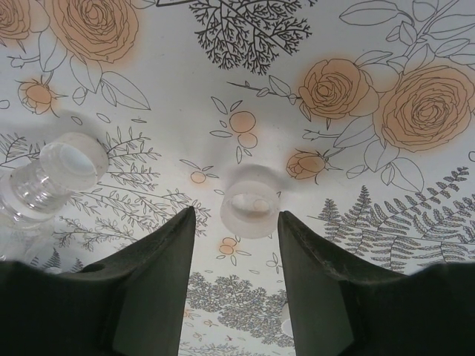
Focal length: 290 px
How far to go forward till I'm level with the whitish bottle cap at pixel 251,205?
0.6 inches
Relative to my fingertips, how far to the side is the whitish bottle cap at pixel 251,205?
right 0.3 inches
